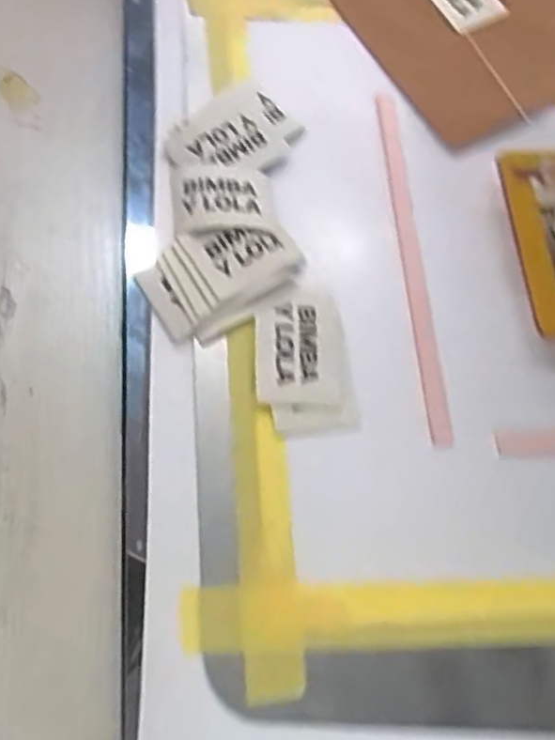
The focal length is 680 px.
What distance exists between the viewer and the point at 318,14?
0.396 m

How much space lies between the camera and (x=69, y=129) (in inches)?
14.22

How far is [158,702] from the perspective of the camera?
0.281 meters

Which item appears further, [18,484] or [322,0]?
[322,0]

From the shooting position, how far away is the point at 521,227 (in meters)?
0.355

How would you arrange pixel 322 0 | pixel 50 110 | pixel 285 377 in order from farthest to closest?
1. pixel 322 0
2. pixel 50 110
3. pixel 285 377

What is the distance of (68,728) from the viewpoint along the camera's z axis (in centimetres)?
29.0

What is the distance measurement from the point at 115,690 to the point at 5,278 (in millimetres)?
194

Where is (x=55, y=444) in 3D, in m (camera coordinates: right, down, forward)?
(-0.104, 0.034, 0.319)

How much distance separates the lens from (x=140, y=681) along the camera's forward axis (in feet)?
0.927

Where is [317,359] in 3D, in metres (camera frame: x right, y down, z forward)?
(0.018, -0.007, 0.330)

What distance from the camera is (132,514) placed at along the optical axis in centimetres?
29.9

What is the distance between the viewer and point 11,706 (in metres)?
0.288

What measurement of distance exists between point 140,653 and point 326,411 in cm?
12.7

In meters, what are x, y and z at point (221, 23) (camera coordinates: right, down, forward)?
(-0.033, -0.205, 0.379)

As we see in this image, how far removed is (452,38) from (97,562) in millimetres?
355

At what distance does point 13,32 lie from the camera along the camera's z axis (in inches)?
14.82

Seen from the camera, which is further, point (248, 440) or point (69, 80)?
point (69, 80)

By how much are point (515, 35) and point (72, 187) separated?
295 millimetres

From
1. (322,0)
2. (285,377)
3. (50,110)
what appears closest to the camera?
(285,377)

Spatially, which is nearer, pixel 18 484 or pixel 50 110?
pixel 18 484

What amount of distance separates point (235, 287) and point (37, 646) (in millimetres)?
177

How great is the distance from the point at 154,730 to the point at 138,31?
348 millimetres
